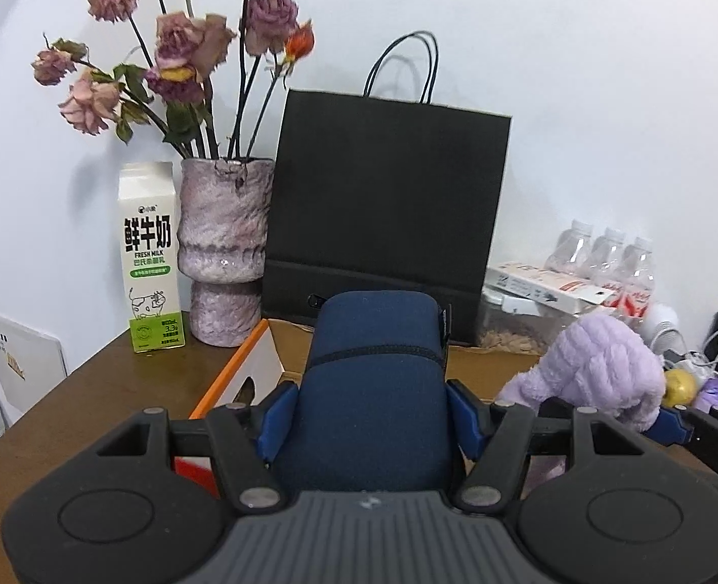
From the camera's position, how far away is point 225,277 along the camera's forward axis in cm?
42.6

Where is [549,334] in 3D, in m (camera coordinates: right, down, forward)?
(0.239, 0.054, 0.431)

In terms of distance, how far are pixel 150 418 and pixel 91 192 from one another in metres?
0.659

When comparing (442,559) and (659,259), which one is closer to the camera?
(442,559)

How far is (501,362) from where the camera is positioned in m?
0.401

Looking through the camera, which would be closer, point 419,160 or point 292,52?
point 292,52

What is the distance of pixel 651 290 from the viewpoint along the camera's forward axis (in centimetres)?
45.4

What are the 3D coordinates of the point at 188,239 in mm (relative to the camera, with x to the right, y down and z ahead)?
(-203, -62, 415)

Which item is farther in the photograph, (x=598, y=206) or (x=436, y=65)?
(x=598, y=206)

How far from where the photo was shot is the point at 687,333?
508 millimetres

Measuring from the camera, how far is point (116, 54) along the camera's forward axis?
1.494 ft

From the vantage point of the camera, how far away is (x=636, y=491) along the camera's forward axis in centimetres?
4.8

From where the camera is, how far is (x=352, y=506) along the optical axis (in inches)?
2.23

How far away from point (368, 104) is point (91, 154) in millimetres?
509

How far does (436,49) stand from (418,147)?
0.184m

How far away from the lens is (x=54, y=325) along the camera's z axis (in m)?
0.642

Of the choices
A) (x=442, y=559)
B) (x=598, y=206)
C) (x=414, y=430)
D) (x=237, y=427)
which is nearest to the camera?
(x=442, y=559)

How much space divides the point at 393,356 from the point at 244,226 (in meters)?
0.327

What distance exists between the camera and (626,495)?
4.8 centimetres

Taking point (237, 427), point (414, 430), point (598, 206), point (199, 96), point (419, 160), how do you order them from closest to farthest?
point (237, 427) < point (414, 430) < point (199, 96) < point (419, 160) < point (598, 206)

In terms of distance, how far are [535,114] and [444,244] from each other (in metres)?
0.250

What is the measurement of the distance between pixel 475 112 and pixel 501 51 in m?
0.174

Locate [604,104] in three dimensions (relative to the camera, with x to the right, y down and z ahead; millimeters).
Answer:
(359, -278, 419)
